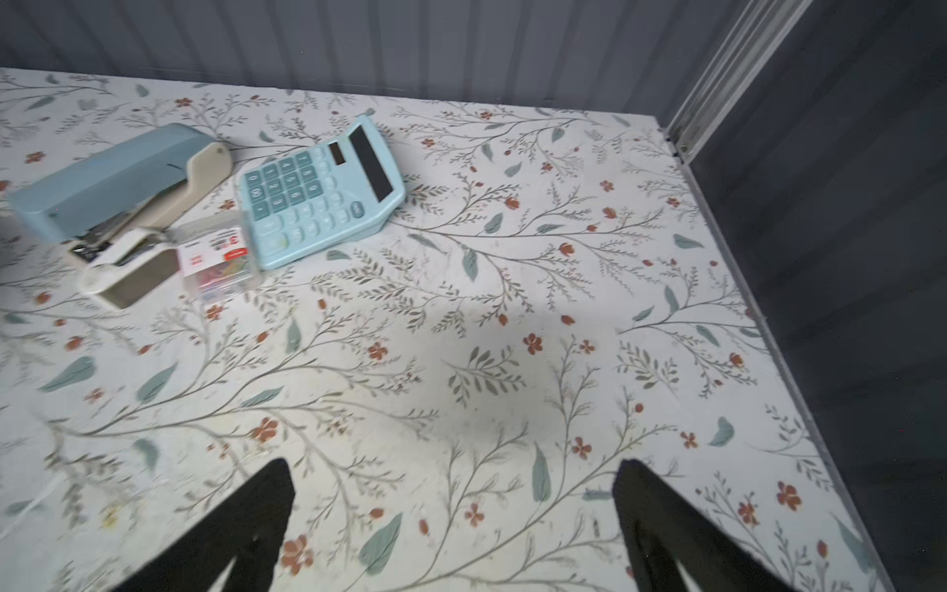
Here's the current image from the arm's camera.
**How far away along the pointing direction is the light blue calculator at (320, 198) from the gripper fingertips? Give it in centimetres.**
Around 24.9 centimetres

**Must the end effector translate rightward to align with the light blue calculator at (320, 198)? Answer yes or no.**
No

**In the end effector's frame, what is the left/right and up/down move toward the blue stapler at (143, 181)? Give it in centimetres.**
26.8 centimetres to the left, then 3.9 centimetres up

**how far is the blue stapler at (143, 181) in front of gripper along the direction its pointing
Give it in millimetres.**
Around 223 millimetres

